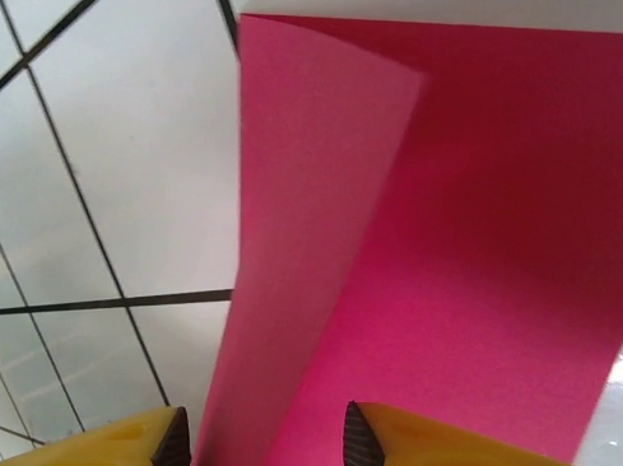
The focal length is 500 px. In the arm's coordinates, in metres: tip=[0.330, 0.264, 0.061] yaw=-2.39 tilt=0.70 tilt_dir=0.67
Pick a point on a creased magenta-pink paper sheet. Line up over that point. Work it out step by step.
Creased magenta-pink paper sheet: pixel (452, 182)
Going straight down, the gripper lands at: (380, 326)
Offset right in the image ~ 0.012 m
Offset up in the image ~ 0.039 m
Image right, in the arm's axes = (cos(yaw), sin(yaw)) = (cos(-2.39), sin(-2.39)) = (-0.731, -0.683)
Image up, in the arm's axes = (-sin(yaw), cos(yaw)) = (0.683, -0.731)
Move = offset right * image right + offset up * image up = 0.012 * (-0.731, -0.683) + 0.039 * (0.683, -0.731) = (0.018, -0.037) m
New position = tip + move = (0.330, 0.264) + (0.018, -0.037) = (0.348, 0.227) m
Distance to move = sqrt(0.018**2 + (-0.037)**2) = 0.041 m
Lined up already (within 0.02 m)? 0.041 >= 0.02, so no
